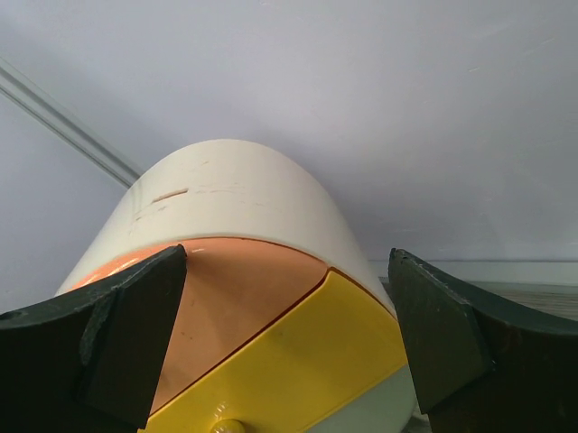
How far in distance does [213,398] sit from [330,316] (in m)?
0.076

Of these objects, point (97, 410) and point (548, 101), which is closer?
point (97, 410)

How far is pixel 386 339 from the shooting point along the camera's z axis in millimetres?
176

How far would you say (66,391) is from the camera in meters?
0.074

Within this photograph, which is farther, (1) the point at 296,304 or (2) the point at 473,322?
(1) the point at 296,304

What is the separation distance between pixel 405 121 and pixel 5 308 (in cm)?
51.6

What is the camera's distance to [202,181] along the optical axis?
0.657 feet

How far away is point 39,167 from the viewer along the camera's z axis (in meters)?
0.477

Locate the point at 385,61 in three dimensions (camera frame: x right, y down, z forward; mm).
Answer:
(58, -94, 215)

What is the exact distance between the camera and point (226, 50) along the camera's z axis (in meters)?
0.266

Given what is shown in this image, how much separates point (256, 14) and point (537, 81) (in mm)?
169

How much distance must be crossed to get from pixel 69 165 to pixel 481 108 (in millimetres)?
517

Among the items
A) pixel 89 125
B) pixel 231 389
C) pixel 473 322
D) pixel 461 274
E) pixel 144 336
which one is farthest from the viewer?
pixel 89 125

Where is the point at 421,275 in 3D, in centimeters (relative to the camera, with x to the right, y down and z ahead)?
(4.3, 1.9, 11.4)

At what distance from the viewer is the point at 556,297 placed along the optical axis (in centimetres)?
25.0

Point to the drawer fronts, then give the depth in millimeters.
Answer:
(298, 352), 174 millimeters

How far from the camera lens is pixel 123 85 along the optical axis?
14.45 inches

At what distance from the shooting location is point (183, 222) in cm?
16.4
